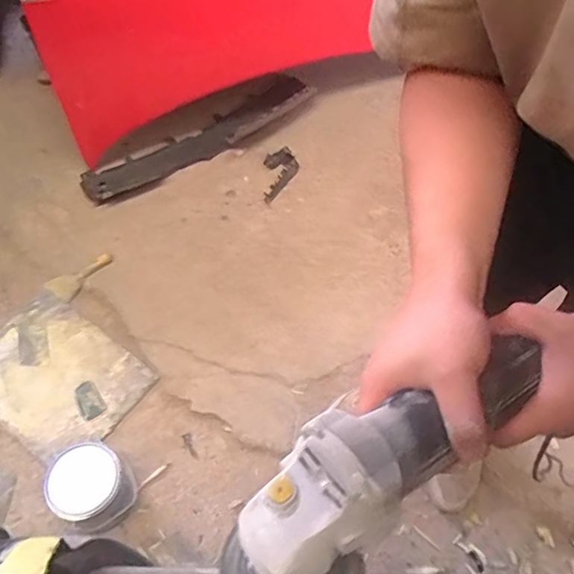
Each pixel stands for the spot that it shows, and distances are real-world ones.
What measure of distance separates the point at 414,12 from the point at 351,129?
1621 mm

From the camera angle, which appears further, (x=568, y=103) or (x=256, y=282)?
(x=256, y=282)

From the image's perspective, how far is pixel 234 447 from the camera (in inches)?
54.01

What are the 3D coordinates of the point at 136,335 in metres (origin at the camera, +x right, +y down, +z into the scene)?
(-0.421, 0.136, 1.481)

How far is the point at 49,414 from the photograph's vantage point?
4.390ft

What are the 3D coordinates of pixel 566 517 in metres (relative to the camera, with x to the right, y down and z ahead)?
(0.652, 0.537, 1.236)

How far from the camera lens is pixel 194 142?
1865mm

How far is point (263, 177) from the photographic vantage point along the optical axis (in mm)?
1758

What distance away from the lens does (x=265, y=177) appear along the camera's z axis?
175.5 centimetres

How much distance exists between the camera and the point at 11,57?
2.04 metres

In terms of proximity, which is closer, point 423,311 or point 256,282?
point 423,311

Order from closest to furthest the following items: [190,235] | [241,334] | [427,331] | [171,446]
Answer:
[427,331] → [171,446] → [241,334] → [190,235]

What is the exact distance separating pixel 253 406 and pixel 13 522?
23.95 inches

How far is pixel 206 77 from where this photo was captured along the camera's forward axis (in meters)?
2.23

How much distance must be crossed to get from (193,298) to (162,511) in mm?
567

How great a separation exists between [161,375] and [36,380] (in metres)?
0.32

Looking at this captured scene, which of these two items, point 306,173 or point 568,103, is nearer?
point 568,103

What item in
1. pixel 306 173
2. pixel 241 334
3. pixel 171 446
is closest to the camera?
pixel 171 446

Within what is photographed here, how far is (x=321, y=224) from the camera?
5.579 feet

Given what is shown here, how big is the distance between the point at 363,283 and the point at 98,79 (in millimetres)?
1097

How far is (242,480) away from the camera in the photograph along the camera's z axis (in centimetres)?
134.3

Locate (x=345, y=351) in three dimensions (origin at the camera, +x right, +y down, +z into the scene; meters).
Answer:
(0.157, 0.173, 1.423)

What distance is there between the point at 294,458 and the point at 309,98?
1.77 meters
